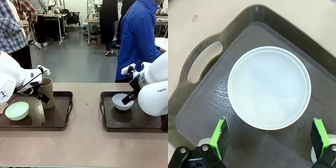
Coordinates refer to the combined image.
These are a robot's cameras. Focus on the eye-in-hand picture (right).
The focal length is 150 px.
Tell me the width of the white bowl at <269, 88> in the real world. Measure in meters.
0.11 meters

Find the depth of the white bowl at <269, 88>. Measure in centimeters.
25 centimeters

